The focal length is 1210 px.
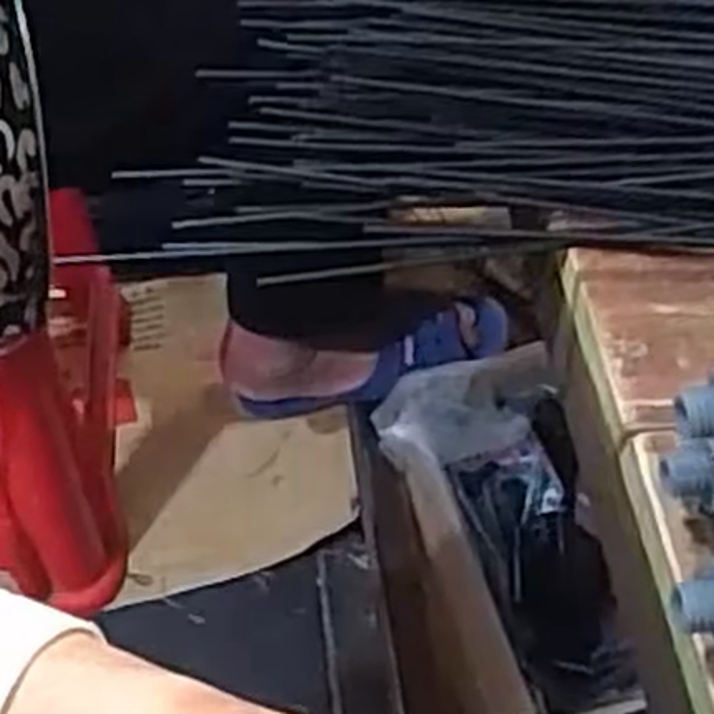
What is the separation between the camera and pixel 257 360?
1.01 meters

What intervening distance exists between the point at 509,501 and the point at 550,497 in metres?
0.03

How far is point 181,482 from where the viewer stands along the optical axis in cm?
122.9

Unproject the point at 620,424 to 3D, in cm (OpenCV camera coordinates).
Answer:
(8.7, 2.2, 40.7)

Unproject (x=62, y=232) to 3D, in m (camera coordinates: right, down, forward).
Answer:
(-0.313, -0.132, 1.259)

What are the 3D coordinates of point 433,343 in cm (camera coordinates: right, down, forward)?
(6.6, -1.2, 106.8)

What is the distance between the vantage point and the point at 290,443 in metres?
1.23

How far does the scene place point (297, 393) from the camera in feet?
3.46

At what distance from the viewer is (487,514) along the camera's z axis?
1001 millimetres

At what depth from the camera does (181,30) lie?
68.3 centimetres

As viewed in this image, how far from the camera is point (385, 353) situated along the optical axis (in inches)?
41.50

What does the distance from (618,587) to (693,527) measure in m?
0.63

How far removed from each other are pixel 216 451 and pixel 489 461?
13.54 inches

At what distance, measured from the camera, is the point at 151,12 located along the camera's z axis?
67.9 centimetres

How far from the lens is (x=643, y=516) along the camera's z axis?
404mm
